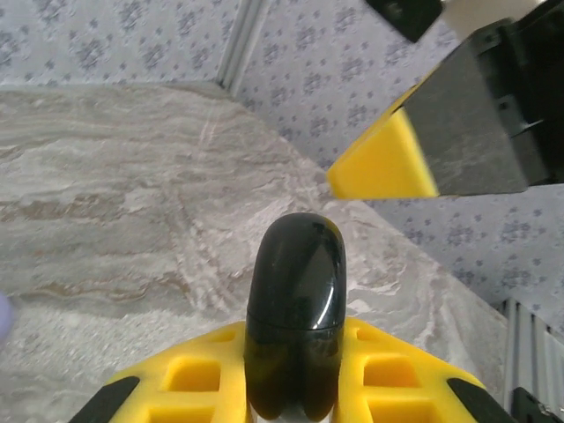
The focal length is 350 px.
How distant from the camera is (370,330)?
80 mm

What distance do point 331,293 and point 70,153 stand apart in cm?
43.7

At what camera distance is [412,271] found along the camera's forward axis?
538 millimetres

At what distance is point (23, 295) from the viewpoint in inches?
10.71

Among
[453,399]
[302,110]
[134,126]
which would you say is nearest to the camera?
[453,399]

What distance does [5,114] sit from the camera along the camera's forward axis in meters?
0.41

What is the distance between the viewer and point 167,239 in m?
0.38

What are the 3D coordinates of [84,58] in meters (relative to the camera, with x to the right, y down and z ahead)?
(-0.309, -0.235, 0.523)

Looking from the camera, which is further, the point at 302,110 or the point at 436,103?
the point at 302,110

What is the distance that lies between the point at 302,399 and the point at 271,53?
0.77 metres

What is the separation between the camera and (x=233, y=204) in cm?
46.7

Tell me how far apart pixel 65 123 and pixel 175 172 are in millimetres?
150

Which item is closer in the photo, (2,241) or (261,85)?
(2,241)

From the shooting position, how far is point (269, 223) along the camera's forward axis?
472 mm

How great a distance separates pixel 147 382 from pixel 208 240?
13.64 inches

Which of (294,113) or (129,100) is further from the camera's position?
(294,113)

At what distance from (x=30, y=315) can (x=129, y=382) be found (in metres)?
0.27

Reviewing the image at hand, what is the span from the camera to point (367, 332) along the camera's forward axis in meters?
0.08

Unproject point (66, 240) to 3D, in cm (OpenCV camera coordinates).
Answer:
(-20.7, 2.6, 32.3)

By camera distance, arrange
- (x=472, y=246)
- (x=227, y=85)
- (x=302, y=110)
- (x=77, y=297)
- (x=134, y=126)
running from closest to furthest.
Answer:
1. (x=77, y=297)
2. (x=134, y=126)
3. (x=472, y=246)
4. (x=302, y=110)
5. (x=227, y=85)

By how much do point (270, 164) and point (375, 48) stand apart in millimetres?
283

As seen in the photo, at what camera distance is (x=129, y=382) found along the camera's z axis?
61 millimetres

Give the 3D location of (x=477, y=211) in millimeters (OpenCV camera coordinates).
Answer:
(338, 0, 608)
